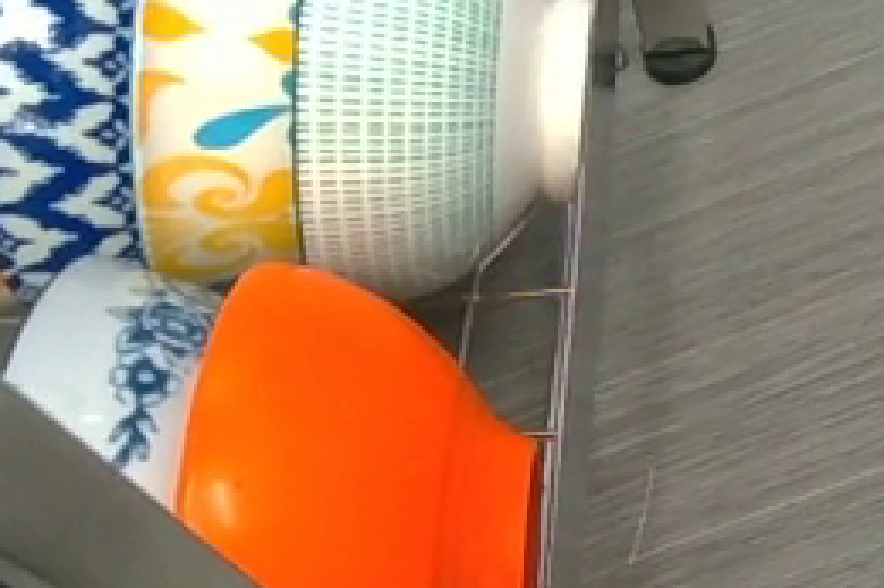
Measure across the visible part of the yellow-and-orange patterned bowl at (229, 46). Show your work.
Actual span ~ 3.1 cm
Endpoints: (138, 43), (294, 49)
Apparent span = sqrt((294 - 138)**2 + (49 - 43)**2) = 156 px
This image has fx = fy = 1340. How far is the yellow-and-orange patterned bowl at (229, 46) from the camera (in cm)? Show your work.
Distance = focal length * actual span / apparent span = 1340 * 3.1 / 156 = 26.6 cm
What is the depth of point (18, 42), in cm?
27.9
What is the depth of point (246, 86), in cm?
27.5
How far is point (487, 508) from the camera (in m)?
0.250
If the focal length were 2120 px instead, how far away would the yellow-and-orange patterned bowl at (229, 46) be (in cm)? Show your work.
Distance = focal length * actual span / apparent span = 2120 * 3.1 / 156 = 42.1 cm
